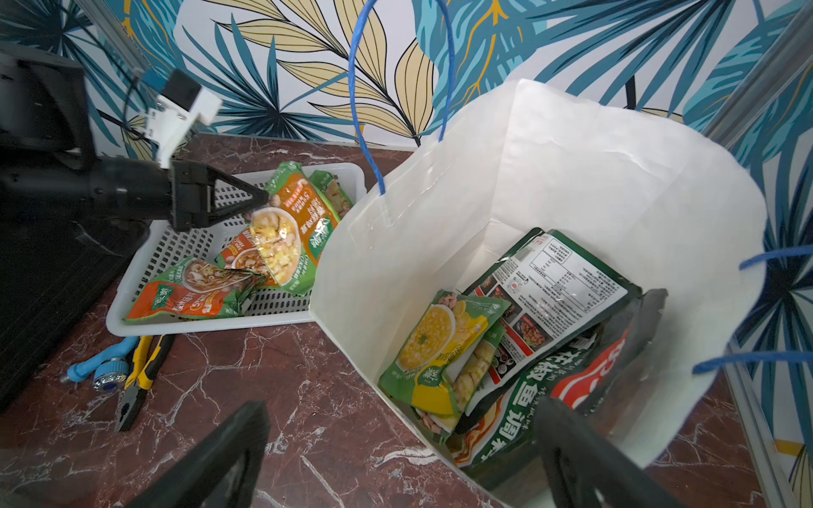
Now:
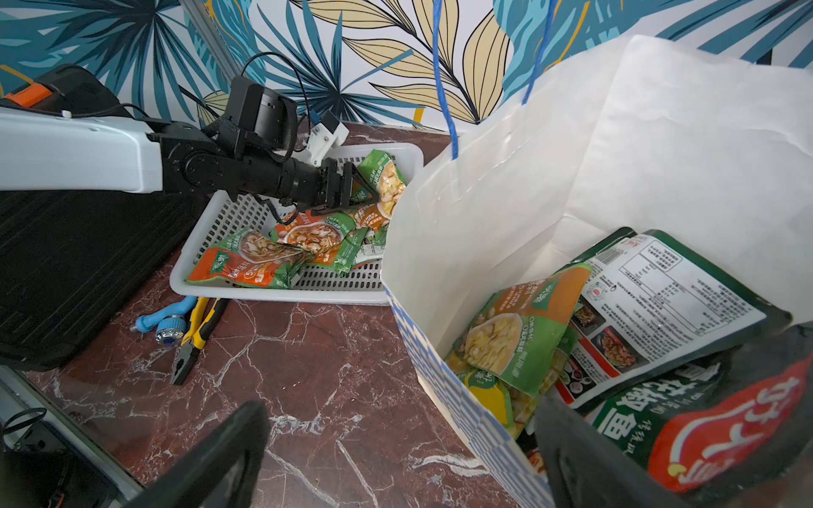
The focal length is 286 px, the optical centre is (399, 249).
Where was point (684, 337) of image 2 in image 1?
[577, 315]
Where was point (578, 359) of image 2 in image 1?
[504, 344]
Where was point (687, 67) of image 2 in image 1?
[561, 105]
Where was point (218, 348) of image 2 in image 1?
[167, 386]
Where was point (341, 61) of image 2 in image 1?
[277, 82]
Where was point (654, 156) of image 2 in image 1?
[546, 172]
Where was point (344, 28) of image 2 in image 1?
[278, 51]
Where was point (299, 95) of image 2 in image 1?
[237, 115]
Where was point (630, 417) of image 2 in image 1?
[534, 386]
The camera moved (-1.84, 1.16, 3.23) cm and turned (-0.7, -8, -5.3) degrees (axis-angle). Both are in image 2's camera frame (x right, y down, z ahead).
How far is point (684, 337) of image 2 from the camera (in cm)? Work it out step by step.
Same point in image 1: (577, 315)
Lens distortion: small
With the camera's turn undone = (577, 315) rotated by (0.7, 8, 5.3) degrees = (630, 338)
Parallax in x = 630 - 684 = -54 px
Pixels from centre = 630 - 399 = 231 px
Depth = (focal length × move right - pixels from centre × move ahead) / parallax = (286 × (-1.84) - 231 × 3.23) / (-54) = (-526.24 - 746.13) / (-54) = -1272.37 / (-54) = 23.6 cm
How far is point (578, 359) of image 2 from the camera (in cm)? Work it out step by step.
Same point in image 1: (504, 344)
Lens distortion: small
With the camera's turn undone = (504, 344) rotated by (0.7, 8, 5.3) degrees = (542, 358)
Parallax in x = 542 - 578 = -36 px
Pixels from centre = 542 - 399 = 143 px
Depth = (focal length × move right - pixels from centre × move ahead) / parallax = (286 × (-1.84) - 143 × 3.23) / (-36) = (-526.24 - 461.89) / (-36) = -988.13 / (-36) = 27.4 cm
